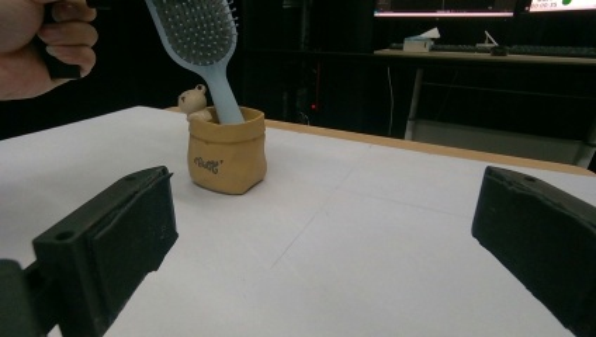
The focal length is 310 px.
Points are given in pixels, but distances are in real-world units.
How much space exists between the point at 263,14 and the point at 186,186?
4.546 feet

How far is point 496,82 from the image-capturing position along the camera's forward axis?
1453 millimetres

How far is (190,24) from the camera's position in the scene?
28.3 cm

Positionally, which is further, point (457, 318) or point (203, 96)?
point (203, 96)

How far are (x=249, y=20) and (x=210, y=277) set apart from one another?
1.47 meters

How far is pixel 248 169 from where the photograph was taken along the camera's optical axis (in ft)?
1.02

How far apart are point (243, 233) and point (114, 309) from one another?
195 mm

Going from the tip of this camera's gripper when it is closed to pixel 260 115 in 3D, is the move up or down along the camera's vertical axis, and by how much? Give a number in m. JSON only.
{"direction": "up", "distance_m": 0.061}

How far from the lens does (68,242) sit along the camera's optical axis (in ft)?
0.18

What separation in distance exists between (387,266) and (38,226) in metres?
0.30

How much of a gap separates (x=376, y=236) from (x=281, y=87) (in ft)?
5.09

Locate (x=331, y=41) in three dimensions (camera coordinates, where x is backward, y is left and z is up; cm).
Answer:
(-160.6, -17.7, 66.9)

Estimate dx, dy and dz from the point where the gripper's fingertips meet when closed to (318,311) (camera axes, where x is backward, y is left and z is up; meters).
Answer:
(-0.076, -0.004, -0.082)

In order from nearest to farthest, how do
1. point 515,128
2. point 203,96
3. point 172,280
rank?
1. point 172,280
2. point 203,96
3. point 515,128

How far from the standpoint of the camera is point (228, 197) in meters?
0.31

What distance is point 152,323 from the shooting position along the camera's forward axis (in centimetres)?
18.0

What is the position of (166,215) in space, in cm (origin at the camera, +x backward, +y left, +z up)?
(-8.8, 3.8, -1.4)

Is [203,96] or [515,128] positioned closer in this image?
[203,96]

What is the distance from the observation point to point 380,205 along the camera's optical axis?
0.984 ft

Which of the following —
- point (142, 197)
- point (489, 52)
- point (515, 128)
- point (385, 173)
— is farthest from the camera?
point (515, 128)

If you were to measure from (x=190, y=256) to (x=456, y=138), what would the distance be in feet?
5.52

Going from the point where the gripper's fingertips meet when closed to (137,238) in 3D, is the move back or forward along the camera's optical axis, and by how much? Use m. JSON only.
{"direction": "back", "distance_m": 0.038}

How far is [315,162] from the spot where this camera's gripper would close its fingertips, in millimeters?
285

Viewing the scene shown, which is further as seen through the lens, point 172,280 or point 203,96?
point 203,96

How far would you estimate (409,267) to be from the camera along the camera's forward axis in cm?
22.1

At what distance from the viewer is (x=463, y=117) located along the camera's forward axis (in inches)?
62.17

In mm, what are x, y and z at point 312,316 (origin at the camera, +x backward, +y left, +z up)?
(-184, -9, -90)
